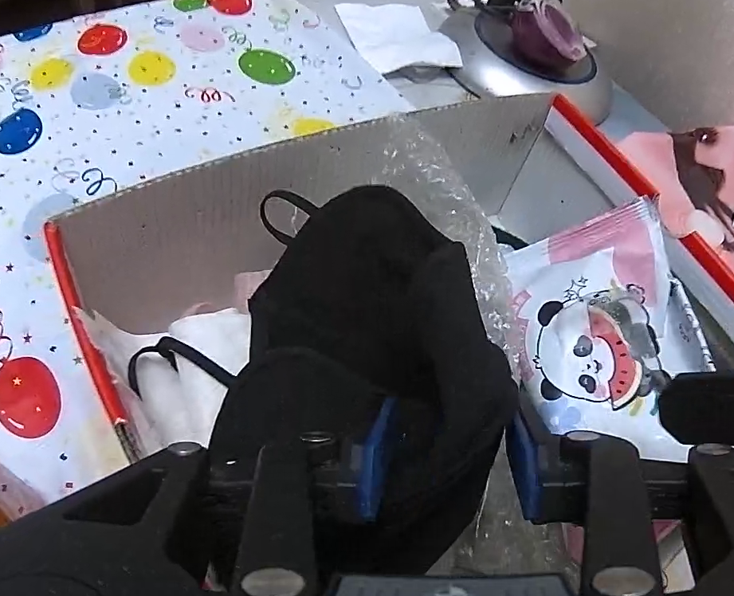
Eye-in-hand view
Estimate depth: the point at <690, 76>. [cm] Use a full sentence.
Measured from the camera, the point at <690, 76> is 52.1 cm away.

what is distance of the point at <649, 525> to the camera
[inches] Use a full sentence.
The z-distance from the camera to the point at <649, 525> is 2.6 in.

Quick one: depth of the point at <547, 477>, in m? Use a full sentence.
From where the picture was taken, the point at <547, 477> is about 0.091 m away.

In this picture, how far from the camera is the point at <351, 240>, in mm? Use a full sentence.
Along the camera's viewing axis, the point at <351, 240> is 207 mm out.

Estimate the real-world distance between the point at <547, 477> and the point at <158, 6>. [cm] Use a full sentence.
The vector from the point at <547, 477> to the point at <158, 6> has a length of 49.9 cm.

